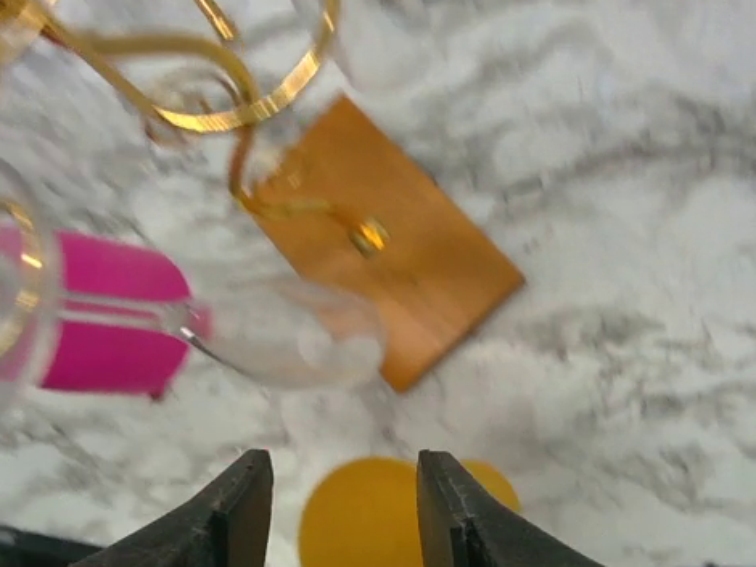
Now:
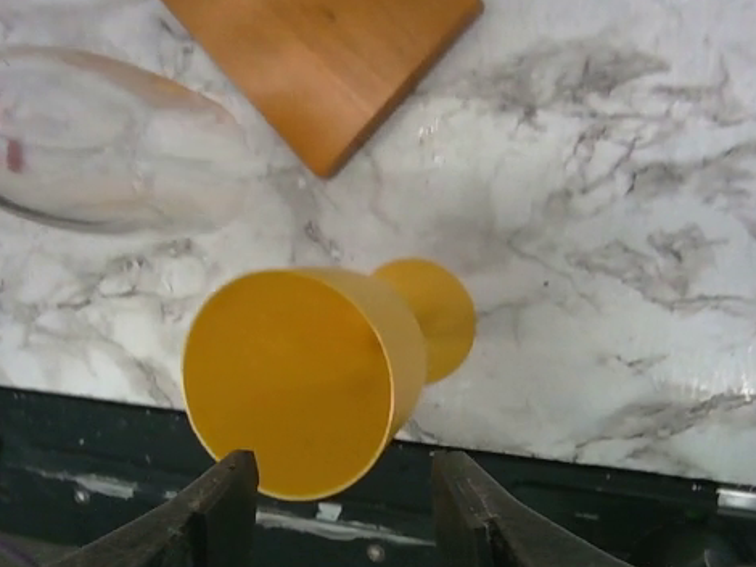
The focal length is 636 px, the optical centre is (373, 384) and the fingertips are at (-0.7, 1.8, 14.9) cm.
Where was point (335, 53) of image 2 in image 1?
[415, 306]
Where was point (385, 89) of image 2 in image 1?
[452, 331]
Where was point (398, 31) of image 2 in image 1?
[462, 293]
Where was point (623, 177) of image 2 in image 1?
[636, 405]
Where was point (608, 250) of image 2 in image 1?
[628, 460]
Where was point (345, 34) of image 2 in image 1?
[423, 294]
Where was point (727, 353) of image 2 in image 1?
[734, 550]
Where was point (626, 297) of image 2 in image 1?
[645, 499]
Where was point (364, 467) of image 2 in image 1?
out of view
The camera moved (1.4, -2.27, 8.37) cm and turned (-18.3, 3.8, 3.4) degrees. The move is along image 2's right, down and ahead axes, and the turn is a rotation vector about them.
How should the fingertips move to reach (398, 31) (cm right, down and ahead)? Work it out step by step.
Match in image 1: (462, 293)
Lens distortion: small, but the parallax is too slight for a reliable depth
Depth by eye: about 31.8 cm
Right of the camera: about 1.3 cm
Down from the camera: about -17.8 cm
Offset = (right, down, depth) - fingertips = (1.3, -17.8, 31.8) - (-0.7, 1.8, 14.9) = (2.0, -19.6, 16.9) cm
Between the fingers? no
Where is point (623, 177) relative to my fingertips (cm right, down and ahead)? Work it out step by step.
Match in image 1: (636, 405)
Lens distortion: small
Without the rotation = (636, 405) rotated by (18.3, -3.8, -3.4) degrees = (593, 184)
Disparity in x = 593 - 623 = -30 px
Pixels from centre = 593 - 373 = 220 px
Depth = (focal length * move right - pixels from centre * move ahead) / disparity = (636 * 1.4 - 220 * 8.37) / (-30) = (890.4 - 1841.4) / (-30) = -951 / (-30) = 31.7 cm
Right of the camera: about 12.6 cm
Down from the camera: about -10.4 cm
Offset = (right, down, depth) - fingertips = (12.6, -10.4, 31.7) - (-0.7, 1.8, 14.9) = (13.3, -12.2, 16.8) cm
Between the fingers? no
